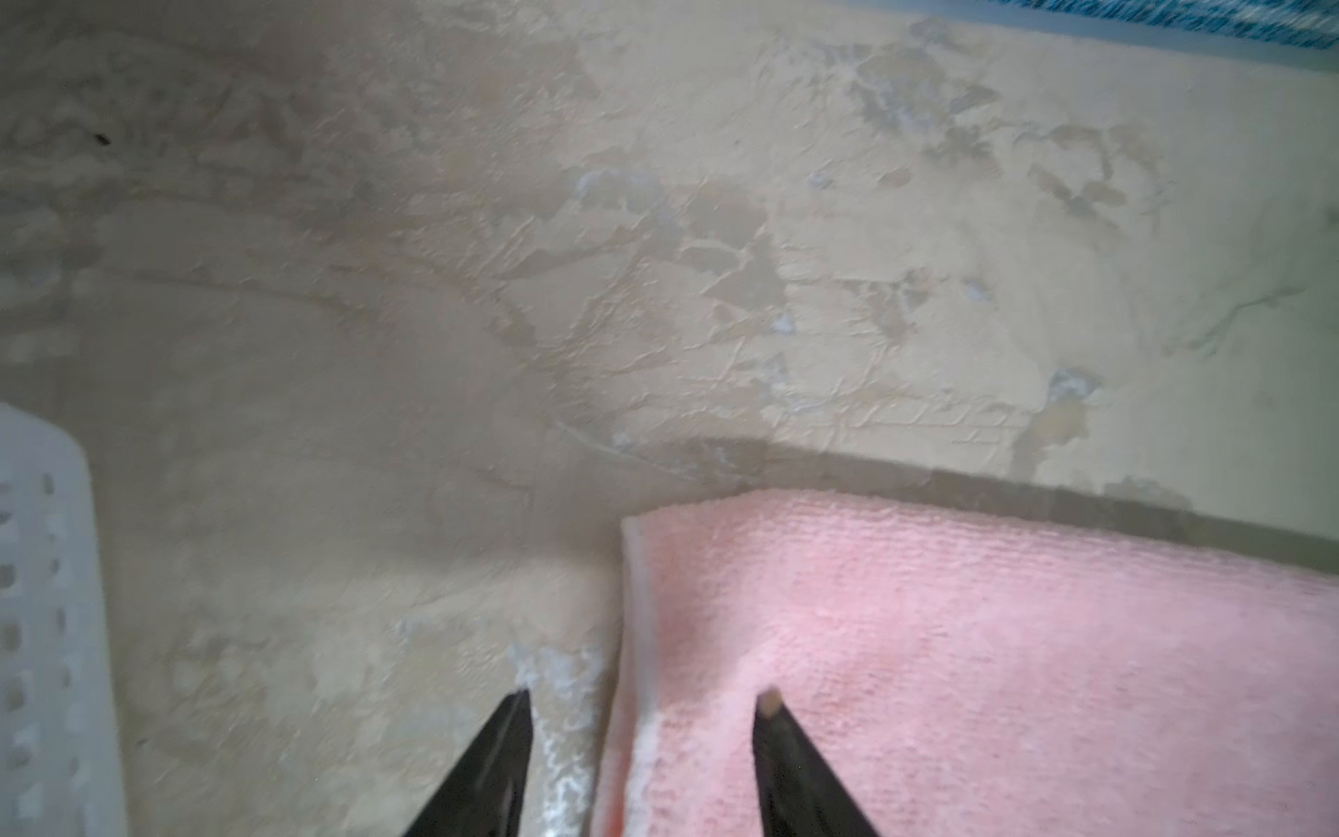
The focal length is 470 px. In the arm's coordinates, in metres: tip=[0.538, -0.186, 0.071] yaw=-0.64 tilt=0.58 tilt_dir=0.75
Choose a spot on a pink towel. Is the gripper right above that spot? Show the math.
Pink towel: pixel (1025, 678)
Spot straight below the gripper: (621, 604)
Gap right in the picture ~ 0.131 m
Gap up in the picture ~ -0.027 m
Picture right, in the arm's axes = (cos(yaw), sin(yaw)) = (cos(-0.64), sin(-0.64)) = (0.802, -0.597)
Picture up, in the arm's axes = (-sin(yaw), cos(yaw)) = (0.597, 0.802)
Move = gap right * picture right + gap up * picture up = 0.131 * (0.802, -0.597) + (-0.027) * (0.597, 0.802) = (0.089, -0.100) m
Target = tip + move = (0.538, -0.186) + (0.089, -0.100) = (0.627, -0.286) m
Distance to move = sqrt(0.089**2 + (-0.100)**2) = 0.134 m
Lined up (within 0.02 m)? 0.134 >= 0.02, so no
